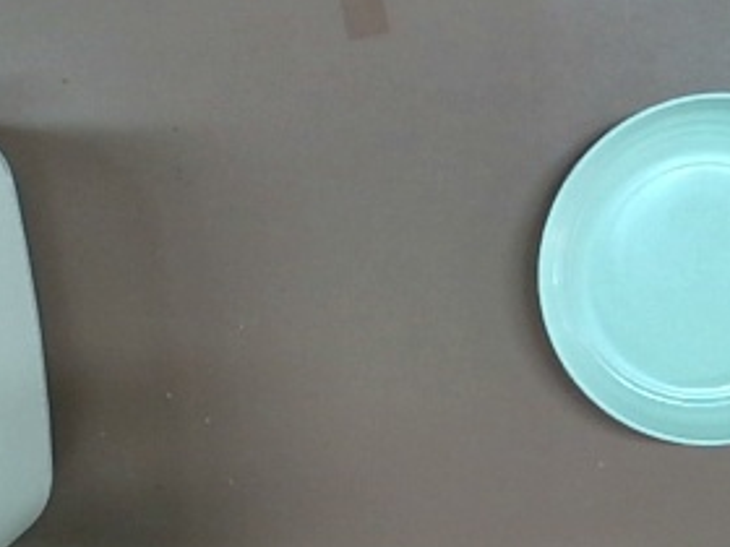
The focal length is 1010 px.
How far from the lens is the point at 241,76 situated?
0.59 m

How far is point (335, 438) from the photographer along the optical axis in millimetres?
606

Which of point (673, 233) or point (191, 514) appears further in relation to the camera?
point (191, 514)

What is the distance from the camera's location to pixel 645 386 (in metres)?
0.58

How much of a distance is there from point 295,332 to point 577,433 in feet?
0.58

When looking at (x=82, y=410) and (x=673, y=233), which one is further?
(x=82, y=410)

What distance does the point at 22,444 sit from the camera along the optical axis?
553 mm

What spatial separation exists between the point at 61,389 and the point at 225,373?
10.0cm

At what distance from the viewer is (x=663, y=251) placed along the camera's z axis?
57.6cm

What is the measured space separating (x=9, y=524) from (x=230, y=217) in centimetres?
20.9

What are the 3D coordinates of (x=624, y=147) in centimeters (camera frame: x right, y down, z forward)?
(14.6, -7.1, 56.5)

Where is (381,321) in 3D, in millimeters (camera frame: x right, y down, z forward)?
(10, 29, 597)

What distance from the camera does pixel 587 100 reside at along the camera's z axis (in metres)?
0.58

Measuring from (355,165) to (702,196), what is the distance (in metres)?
0.20

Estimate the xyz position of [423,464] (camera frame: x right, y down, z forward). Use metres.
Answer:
(0.036, 0.115, 0.605)

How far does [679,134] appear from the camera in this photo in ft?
1.85

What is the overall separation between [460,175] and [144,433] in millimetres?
244

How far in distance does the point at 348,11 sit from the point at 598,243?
19.5 cm

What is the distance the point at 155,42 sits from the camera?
1.932ft

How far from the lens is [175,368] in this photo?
608 mm
